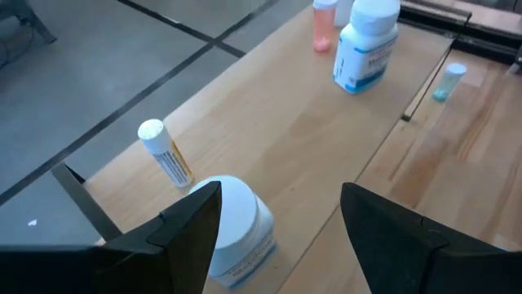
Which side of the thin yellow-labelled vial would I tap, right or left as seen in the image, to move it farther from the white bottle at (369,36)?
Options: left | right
right
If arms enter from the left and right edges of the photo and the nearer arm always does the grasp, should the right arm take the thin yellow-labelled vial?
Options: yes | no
no
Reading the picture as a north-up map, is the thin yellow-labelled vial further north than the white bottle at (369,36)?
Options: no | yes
no
